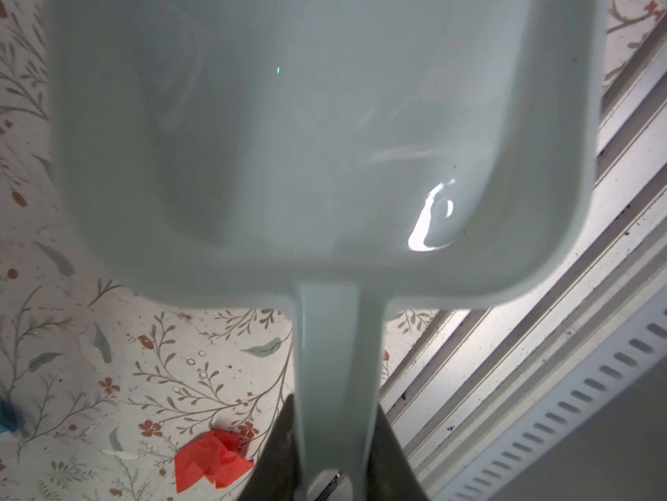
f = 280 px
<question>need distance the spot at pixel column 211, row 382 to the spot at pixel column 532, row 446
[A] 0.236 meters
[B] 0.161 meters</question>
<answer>[A] 0.236 meters</answer>
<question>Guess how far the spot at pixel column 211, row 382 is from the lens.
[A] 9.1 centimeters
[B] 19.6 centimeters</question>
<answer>[B] 19.6 centimeters</answer>
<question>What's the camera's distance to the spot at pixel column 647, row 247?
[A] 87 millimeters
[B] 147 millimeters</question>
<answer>[B] 147 millimeters</answer>
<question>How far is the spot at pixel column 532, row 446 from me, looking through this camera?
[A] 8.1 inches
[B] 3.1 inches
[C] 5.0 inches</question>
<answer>[A] 8.1 inches</answer>
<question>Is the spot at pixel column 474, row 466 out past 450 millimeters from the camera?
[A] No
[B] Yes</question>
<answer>[A] No</answer>
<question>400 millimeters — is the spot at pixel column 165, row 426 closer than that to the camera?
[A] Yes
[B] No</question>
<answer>[A] Yes</answer>
